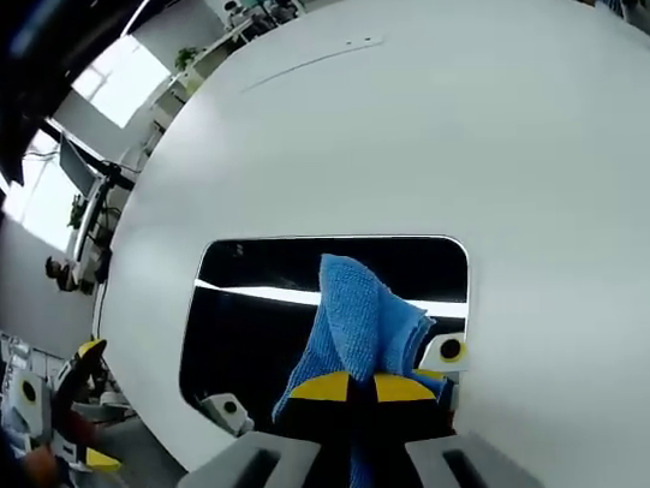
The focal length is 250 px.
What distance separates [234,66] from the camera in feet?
2.048

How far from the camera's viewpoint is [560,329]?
8.6 cm

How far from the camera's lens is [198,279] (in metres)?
0.229

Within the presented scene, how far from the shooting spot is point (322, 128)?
0.239 meters

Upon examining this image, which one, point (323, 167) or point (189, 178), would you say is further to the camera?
point (189, 178)

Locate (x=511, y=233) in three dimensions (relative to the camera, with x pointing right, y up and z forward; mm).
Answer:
(110, 8, 121)

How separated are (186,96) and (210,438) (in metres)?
5.128

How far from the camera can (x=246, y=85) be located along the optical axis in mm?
435

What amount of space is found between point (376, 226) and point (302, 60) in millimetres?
390

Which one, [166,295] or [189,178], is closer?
[166,295]

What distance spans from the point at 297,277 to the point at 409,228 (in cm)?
8.1

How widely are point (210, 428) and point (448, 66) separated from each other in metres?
0.432

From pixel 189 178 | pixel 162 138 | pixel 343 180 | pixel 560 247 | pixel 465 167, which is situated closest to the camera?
pixel 560 247

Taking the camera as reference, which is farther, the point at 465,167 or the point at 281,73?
the point at 281,73

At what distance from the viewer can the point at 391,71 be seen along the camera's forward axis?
239 mm

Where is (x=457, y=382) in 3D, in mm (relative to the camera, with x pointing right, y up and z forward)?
(66, -70, 101)

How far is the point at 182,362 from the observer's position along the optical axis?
0.657 ft

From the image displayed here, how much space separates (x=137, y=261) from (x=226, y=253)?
273 mm

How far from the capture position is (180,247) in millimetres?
279

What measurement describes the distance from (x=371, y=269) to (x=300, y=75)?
0.345 meters

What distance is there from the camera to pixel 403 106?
0.203 m

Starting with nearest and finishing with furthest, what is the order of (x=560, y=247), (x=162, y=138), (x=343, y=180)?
(x=560, y=247) < (x=343, y=180) < (x=162, y=138)

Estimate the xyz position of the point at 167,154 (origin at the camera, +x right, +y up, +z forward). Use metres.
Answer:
(-0.392, 0.224, 0.508)
